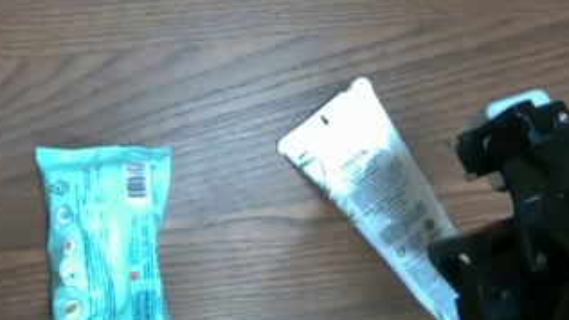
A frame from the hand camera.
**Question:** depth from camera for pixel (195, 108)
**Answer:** About 39.9 cm

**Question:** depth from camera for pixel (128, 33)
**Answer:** About 39.2 cm

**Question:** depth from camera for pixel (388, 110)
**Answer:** About 43.5 cm

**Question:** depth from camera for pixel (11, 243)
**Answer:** About 36.1 cm

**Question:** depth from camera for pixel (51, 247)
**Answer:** About 35.3 cm

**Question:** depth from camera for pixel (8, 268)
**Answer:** About 35.9 cm

